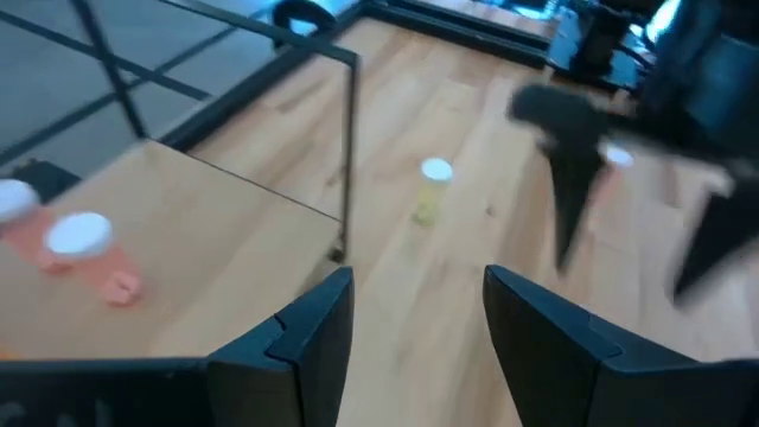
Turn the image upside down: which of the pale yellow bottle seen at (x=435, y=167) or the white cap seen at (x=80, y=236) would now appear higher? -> The white cap.
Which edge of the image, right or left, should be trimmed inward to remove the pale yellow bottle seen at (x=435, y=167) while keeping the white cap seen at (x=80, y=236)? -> Right.
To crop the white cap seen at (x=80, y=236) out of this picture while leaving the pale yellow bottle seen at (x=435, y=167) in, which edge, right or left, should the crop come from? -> Left.
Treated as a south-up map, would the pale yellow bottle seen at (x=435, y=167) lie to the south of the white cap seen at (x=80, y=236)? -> Yes.
